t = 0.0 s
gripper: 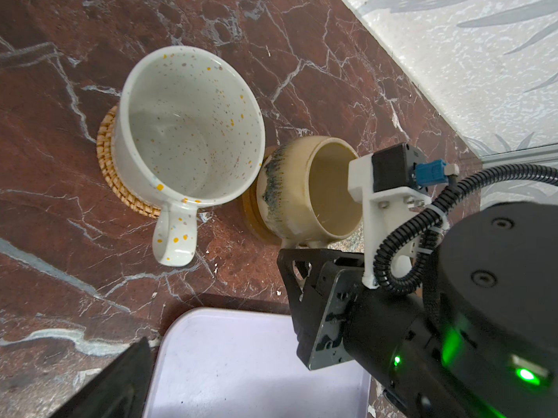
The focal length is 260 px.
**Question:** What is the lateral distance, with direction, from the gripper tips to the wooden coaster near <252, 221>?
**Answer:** Left 2.2 cm

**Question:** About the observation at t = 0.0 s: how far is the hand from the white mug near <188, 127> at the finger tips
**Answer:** 20.2 cm

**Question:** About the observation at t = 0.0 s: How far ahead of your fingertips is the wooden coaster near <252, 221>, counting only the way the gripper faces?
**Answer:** 18.3 cm

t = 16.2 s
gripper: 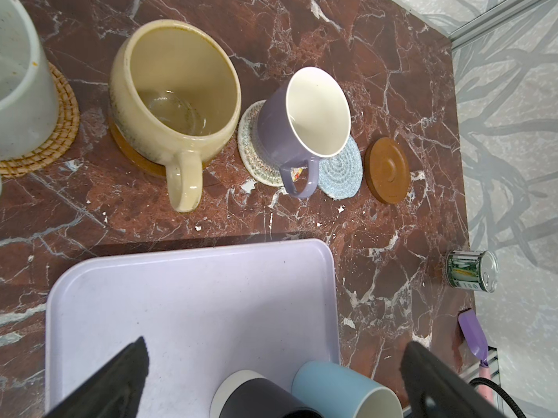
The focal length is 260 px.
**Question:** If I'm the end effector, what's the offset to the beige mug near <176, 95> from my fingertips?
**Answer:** Left 10.0 cm, up 6.2 cm and forward 22.8 cm

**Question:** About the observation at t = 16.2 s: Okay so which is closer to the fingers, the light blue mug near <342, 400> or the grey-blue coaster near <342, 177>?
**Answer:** The light blue mug

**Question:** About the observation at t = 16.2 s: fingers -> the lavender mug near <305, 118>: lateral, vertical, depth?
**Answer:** Right 4.2 cm, up 2.9 cm and forward 29.1 cm

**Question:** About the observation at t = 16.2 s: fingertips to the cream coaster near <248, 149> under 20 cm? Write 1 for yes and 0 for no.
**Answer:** 0

